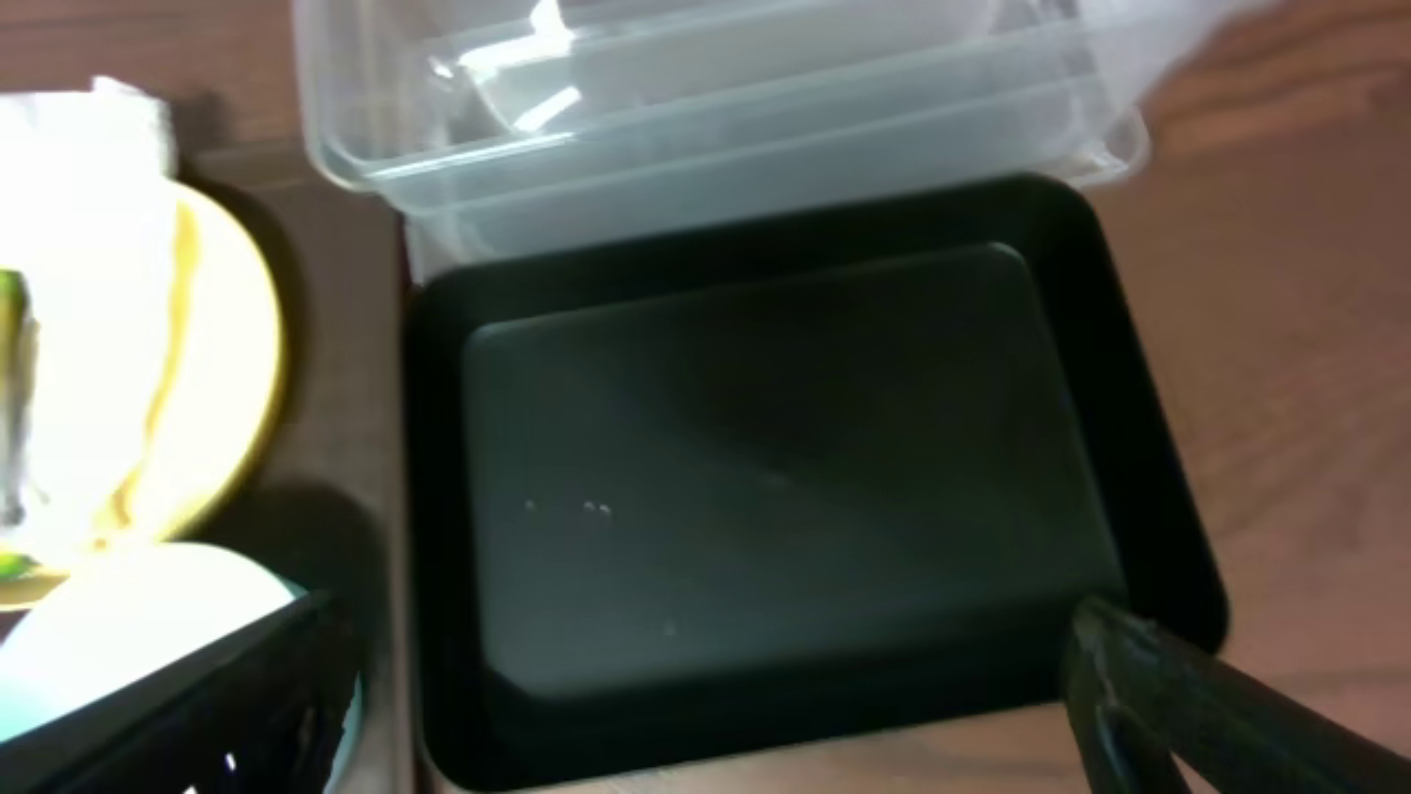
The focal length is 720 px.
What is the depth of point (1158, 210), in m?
0.316
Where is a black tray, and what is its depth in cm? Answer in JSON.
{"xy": [796, 466], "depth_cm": 28.9}
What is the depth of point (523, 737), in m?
0.264
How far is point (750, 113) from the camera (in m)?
0.223
